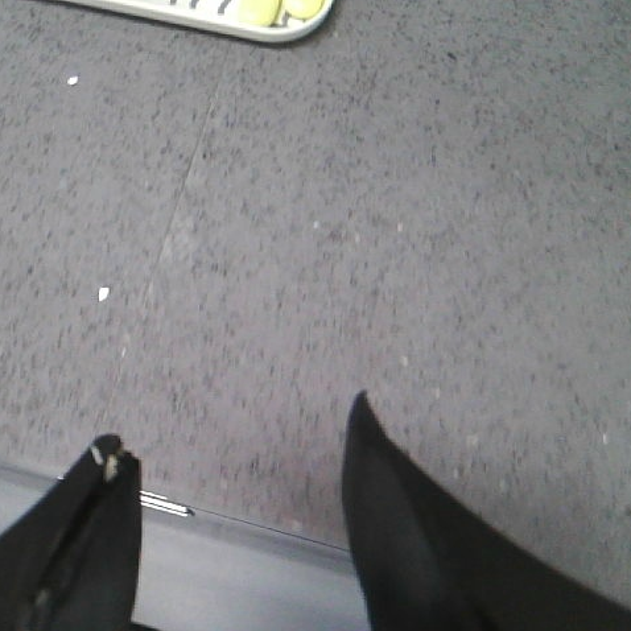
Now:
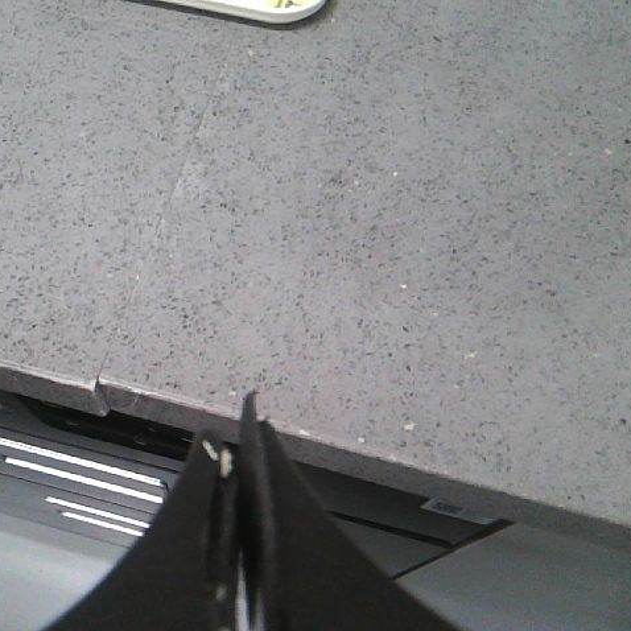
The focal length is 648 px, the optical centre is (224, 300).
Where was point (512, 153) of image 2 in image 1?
[529, 200]
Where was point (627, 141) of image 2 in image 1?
out of view
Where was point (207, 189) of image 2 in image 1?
[197, 248]
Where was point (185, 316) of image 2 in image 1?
[174, 396]
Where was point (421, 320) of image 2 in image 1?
[423, 399]
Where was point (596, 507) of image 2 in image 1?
hidden
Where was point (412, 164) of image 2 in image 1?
[418, 214]
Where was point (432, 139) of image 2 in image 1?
[441, 182]
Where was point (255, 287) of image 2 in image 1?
[248, 362]
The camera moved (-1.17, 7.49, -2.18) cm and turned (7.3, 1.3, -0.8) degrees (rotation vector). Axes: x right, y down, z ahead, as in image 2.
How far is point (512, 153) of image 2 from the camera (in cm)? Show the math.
Same point in image 1: (529, 200)
Lens distortion: small
Without the rotation = (529, 200) rotated by (-7.3, -1.3, 0.8) degrees = (509, 288)
Disparity in y = 288 − 153 = 135 px
Pixels from centre = 288 − 300 = -12 px
Depth = (focal length × move down − pixels from centre × move ahead) ÷ disparity = (648 × 7.49 − (-12) × (-2.18)) ÷ 135 = (4853.52 − 26.16) ÷ 135 = 4827.36 ÷ 135 = 35.8 cm
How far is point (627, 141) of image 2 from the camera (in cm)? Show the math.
Same point in image 1: out of view, so can't triangulate
Depth ≈ 36.9 cm
